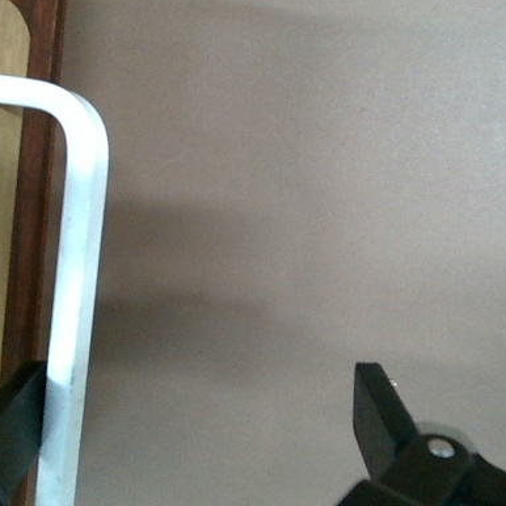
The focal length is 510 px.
The Euclidean distance from the gripper fingertips to the white handle is 85 mm.
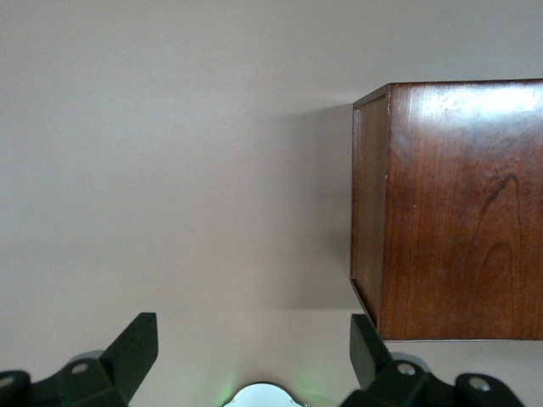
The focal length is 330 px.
The Euclidean distance from the gripper fingertips to the block is 349 mm.
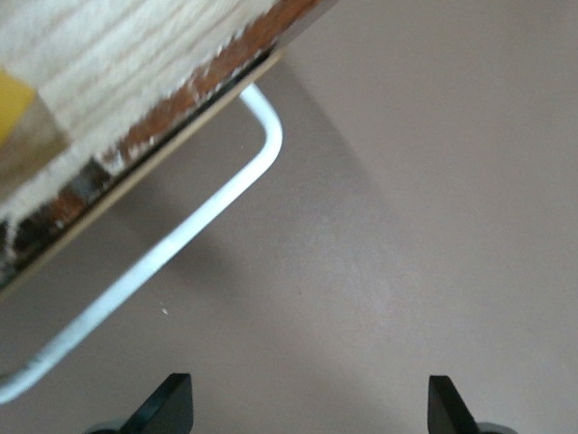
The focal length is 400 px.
The Euclidean distance from the gripper fingertips to the yellow block is 170 mm.
